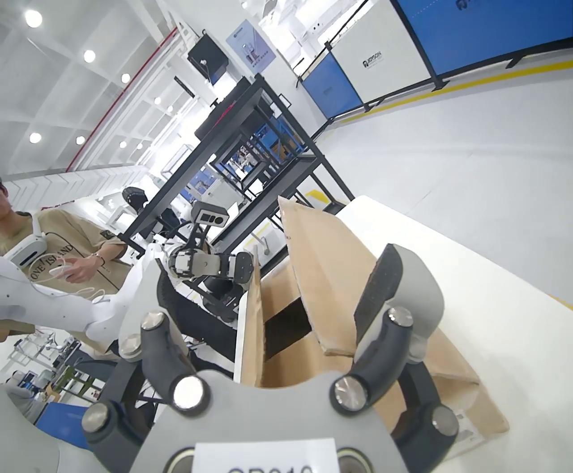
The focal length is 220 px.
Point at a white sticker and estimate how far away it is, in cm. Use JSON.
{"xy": [295, 455], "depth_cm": 4.6}
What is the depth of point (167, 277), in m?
0.10
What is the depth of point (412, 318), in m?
0.07
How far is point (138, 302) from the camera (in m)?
0.09
